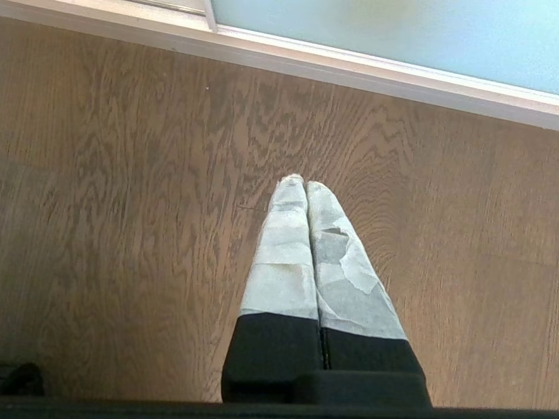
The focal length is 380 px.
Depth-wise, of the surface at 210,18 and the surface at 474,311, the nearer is the surface at 210,18.
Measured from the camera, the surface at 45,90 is 55.6cm away.
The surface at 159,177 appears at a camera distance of 56.6cm.
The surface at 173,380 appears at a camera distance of 56.3cm.
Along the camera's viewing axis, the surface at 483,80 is 50.9cm out.
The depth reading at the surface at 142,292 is 56.2cm.
